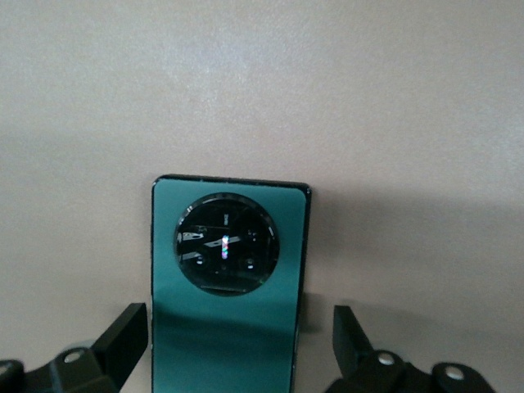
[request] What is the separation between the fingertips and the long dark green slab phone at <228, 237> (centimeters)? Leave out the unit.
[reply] 5.0
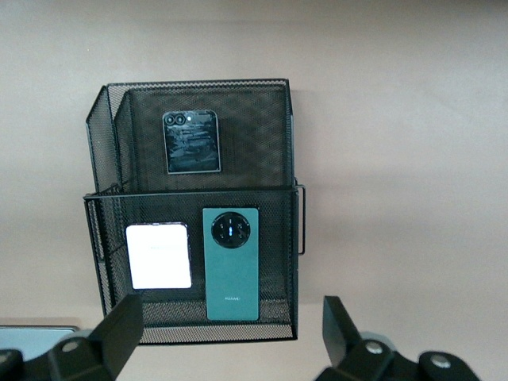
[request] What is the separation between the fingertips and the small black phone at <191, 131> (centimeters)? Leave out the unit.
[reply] 34.1
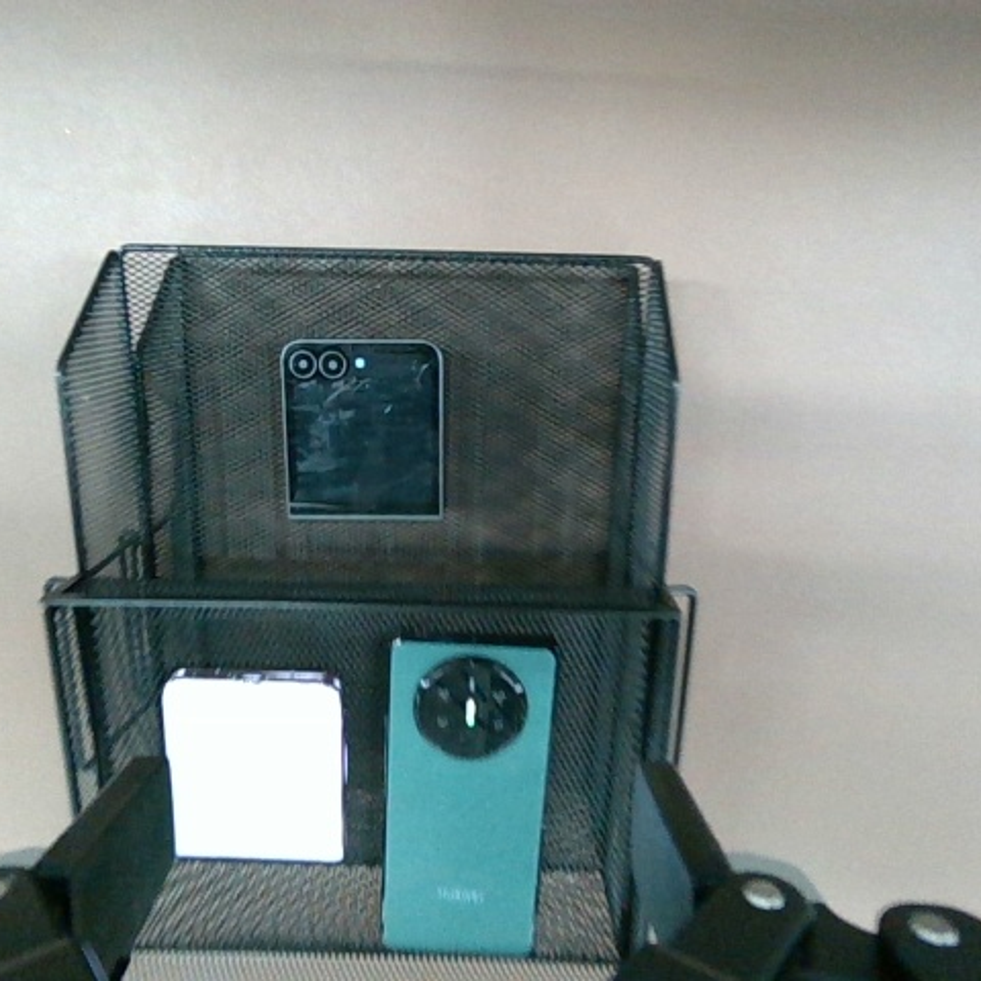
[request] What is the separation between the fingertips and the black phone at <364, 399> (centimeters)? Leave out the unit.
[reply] 29.1
